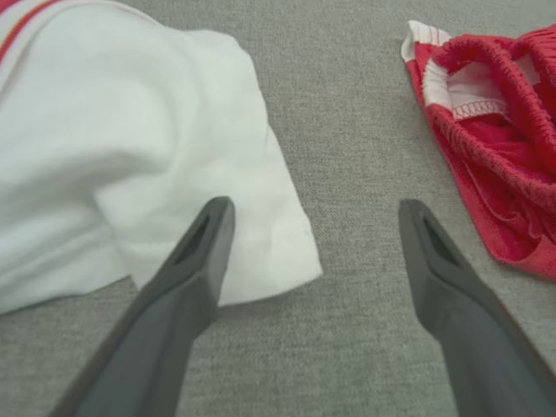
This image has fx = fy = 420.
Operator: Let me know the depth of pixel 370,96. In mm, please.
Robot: ~188 mm.
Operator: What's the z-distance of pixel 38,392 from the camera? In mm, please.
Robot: ~110 mm.
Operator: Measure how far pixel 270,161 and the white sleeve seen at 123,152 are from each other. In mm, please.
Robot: ~38 mm.
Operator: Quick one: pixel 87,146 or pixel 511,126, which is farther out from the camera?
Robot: Pixel 511,126.
